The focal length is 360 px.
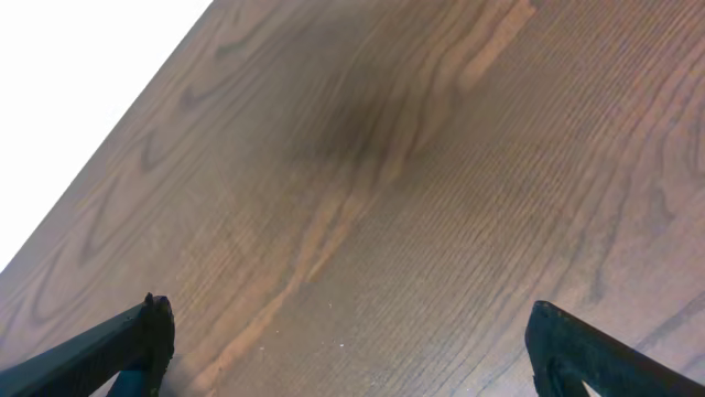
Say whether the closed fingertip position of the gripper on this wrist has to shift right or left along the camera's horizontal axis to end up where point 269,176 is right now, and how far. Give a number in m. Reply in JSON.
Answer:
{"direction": "left", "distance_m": 0.083}

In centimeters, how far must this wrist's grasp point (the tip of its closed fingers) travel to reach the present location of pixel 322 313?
23.9

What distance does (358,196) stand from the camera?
0.34 meters

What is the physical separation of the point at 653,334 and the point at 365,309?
0.20 meters

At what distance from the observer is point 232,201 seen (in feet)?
1.25

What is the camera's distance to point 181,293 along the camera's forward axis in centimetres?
37.9

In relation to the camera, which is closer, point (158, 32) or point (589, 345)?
point (589, 345)

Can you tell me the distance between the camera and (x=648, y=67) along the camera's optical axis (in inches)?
10.85

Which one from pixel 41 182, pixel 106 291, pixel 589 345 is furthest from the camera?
pixel 41 182

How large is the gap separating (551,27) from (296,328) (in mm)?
350

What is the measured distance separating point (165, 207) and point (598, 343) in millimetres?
432

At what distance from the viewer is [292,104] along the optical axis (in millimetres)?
384

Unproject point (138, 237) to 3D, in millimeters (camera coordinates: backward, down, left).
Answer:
(-417, 48, 248)

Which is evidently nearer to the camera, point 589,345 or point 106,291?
point 589,345

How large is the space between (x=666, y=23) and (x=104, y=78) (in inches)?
22.26

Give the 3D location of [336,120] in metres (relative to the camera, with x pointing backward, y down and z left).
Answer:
(-0.361, -0.077, 0.013)

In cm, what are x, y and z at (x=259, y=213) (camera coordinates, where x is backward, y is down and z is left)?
(-36.8, 1.7, 9.2)

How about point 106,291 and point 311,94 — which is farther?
point 106,291

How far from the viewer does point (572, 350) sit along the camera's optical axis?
0.250 ft

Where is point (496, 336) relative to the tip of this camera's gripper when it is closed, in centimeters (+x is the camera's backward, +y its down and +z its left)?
(-17.7, 7.2, -11.2)

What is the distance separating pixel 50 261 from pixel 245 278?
30.0 centimetres

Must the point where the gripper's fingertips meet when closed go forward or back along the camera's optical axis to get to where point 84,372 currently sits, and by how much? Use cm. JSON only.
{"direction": "back", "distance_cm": 3.0}

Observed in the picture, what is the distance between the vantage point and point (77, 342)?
0.222 feet

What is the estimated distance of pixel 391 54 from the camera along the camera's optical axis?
0.36 metres

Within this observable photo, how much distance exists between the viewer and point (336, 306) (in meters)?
0.32

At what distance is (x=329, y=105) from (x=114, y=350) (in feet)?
1.05

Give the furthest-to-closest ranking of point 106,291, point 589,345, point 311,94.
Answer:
point 106,291
point 311,94
point 589,345
